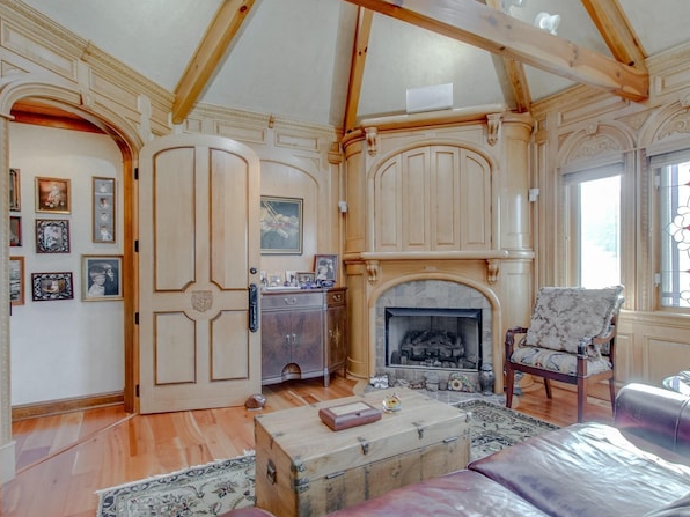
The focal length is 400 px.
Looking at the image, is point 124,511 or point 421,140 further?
point 421,140

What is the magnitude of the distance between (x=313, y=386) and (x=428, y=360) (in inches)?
51.2

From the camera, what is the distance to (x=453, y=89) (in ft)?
14.6

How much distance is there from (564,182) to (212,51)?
358 cm

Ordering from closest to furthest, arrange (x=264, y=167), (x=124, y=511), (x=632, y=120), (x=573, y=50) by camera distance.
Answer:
1. (x=124, y=511)
2. (x=573, y=50)
3. (x=632, y=120)
4. (x=264, y=167)

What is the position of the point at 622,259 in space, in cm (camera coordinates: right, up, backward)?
(252, -1, -368)

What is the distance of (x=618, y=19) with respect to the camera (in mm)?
3360

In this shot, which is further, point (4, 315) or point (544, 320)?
point (544, 320)

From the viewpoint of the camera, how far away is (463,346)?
4427 millimetres

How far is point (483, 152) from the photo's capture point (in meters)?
4.11

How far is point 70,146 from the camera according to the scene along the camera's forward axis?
3462 millimetres

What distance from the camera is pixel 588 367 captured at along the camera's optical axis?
3.02 m

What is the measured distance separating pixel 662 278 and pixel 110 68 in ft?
16.0

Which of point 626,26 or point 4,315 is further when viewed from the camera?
point 626,26

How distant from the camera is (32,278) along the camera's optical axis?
3331 millimetres

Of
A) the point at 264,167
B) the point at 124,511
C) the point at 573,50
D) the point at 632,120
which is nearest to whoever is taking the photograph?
the point at 124,511

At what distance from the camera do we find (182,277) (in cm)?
348

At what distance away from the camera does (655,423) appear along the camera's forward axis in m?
1.74

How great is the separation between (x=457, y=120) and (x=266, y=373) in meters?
3.21

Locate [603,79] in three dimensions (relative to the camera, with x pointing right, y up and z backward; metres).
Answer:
(2.05, 1.42, -3.20)

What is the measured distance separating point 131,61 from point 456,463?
3.69 m

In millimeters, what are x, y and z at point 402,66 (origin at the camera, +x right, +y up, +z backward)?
(628, 2116, -4406)

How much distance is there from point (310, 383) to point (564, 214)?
126 inches
